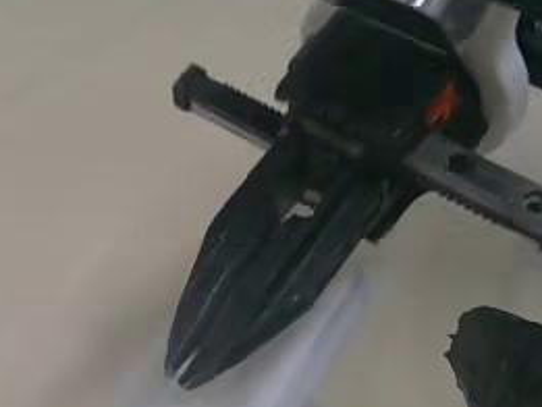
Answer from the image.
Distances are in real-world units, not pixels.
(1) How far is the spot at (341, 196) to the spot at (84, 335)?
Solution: 0.136 m
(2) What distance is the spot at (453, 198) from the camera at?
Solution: 0.213 m
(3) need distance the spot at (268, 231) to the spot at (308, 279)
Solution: 0.016 m
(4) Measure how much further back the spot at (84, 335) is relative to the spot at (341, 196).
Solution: 0.090 m
